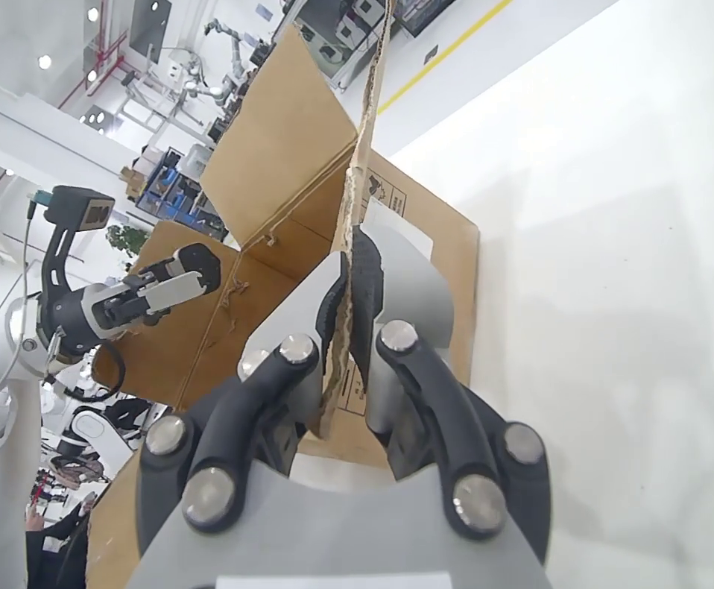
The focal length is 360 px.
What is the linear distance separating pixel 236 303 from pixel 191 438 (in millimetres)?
453

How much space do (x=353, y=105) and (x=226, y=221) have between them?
3.065m

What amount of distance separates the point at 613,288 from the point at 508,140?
0.224 metres

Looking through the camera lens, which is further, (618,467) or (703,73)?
(703,73)

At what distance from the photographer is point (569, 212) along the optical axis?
0.968 ft

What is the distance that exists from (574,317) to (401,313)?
0.221 metres

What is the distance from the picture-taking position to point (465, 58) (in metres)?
1.840

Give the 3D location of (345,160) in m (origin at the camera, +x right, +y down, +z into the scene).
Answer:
(-0.014, -0.118, 0.313)

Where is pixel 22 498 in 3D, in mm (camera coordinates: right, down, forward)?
(-326, 201, 336)

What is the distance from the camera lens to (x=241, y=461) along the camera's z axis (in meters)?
0.067

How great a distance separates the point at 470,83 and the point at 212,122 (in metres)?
5.264

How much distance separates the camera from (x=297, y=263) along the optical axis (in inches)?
19.88

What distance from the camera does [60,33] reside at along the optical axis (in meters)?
5.786

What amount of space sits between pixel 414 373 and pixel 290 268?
0.465 metres

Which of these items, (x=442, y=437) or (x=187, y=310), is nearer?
(x=442, y=437)

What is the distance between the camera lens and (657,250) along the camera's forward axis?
230 mm

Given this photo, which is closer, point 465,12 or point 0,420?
point 0,420

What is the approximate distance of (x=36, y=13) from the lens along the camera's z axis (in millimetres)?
5161

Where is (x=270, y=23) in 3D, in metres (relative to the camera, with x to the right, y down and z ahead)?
(-1.470, -4.451, 5.380)

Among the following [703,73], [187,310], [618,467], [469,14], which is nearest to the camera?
[618,467]

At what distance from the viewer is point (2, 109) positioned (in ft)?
17.336

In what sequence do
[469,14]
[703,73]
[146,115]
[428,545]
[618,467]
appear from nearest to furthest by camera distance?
[428,545] → [618,467] → [703,73] → [469,14] → [146,115]

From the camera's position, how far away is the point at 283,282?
0.535 metres
